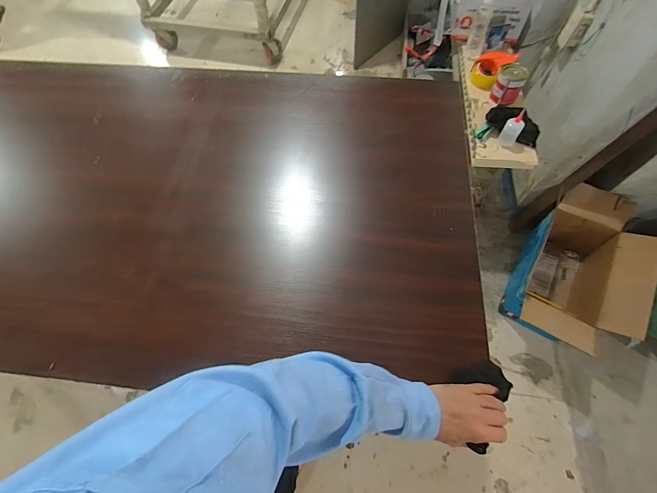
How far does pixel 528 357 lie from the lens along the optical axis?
4.419ft

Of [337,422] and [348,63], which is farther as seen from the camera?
[348,63]

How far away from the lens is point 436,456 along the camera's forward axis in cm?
115.3

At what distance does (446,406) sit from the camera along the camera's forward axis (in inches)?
17.60

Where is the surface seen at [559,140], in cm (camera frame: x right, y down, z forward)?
(94.6, -43.3, 130.0)

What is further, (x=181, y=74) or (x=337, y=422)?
(x=181, y=74)

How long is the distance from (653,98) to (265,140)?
4.184 ft

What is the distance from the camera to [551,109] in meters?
1.386

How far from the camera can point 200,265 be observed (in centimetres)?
63.0

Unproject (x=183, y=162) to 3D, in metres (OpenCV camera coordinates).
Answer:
(-0.336, -0.196, 0.736)

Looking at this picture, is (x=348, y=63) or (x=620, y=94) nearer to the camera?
(x=620, y=94)

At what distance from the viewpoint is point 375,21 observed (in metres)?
2.149

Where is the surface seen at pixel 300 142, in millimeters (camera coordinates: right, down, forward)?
(-69, -253, 775)

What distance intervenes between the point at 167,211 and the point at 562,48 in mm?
1655

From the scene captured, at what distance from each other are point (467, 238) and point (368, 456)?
95.6cm

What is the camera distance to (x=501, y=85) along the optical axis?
1.274 m

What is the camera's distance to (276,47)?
2.254 meters

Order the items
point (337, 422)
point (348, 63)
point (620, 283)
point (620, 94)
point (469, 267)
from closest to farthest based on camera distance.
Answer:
point (337, 422)
point (469, 267)
point (620, 94)
point (620, 283)
point (348, 63)

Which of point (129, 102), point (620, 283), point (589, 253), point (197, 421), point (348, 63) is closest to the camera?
point (197, 421)

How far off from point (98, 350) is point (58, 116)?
25.90 inches

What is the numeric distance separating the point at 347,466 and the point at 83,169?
124.3 centimetres

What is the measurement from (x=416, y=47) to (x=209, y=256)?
93.17 inches

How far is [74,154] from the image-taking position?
2.525 feet
